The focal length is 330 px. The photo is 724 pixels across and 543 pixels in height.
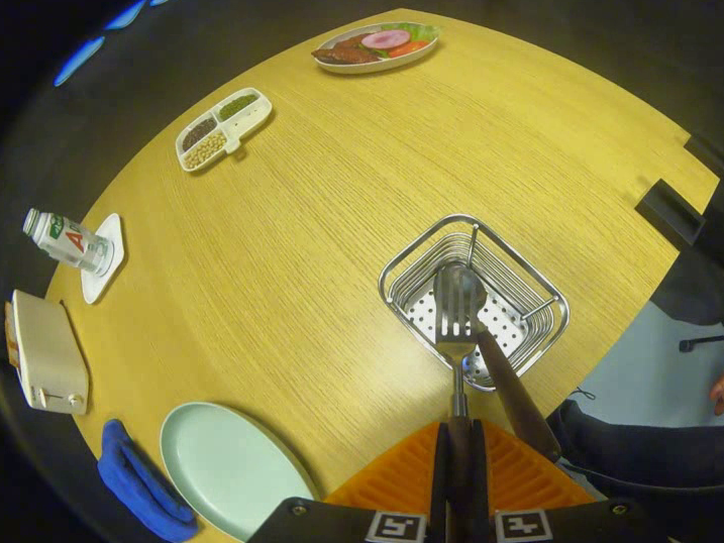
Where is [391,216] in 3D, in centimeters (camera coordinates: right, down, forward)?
(2.6, -6.0, 31.0)

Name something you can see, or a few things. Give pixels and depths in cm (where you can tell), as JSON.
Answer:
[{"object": "plate", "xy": [229, 466], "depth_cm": 25.3}, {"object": "blue cloth", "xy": [138, 486]}, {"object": "cream toaster", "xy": [47, 350]}, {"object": "holder", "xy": [503, 324], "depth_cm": 24.0}, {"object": "white coaster", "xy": [105, 259]}, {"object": "small bottle", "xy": [63, 239]}]

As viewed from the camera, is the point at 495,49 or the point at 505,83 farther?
the point at 495,49

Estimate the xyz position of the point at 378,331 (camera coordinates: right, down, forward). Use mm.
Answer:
(13, 58, 272)

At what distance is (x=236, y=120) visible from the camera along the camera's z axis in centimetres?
42.6

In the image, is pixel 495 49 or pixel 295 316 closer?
pixel 295 316

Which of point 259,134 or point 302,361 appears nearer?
point 302,361

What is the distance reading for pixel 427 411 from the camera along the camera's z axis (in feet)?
0.78

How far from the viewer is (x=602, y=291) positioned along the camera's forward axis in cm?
22.6

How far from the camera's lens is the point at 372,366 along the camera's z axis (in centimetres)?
26.2

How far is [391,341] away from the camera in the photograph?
0.27m

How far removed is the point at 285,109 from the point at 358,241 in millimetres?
299

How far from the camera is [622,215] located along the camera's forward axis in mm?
245

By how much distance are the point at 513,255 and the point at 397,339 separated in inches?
5.06

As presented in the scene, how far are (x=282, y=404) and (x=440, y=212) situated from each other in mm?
253

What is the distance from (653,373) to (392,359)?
133.9 centimetres

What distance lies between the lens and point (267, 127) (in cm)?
41.7

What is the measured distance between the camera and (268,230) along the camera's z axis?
34.3cm
